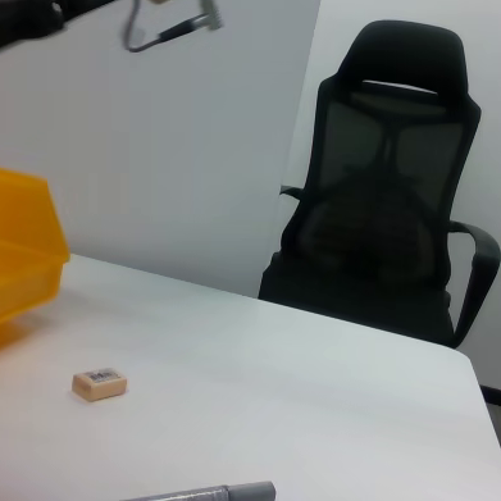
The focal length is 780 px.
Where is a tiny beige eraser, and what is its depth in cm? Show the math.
Pixel: (99, 385)
Edge pixels: (73, 389), (126, 379)
Apparent size = √((126 - 73)² + (389 - 379)²) = 54 px
Real size ≈ 3.7 cm
Distance = focal length · real size / apparent size = 780 · 3.7 / 54 = 53.4 cm
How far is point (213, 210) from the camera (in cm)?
90.3
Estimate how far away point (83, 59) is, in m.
0.883
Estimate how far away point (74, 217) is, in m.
0.916
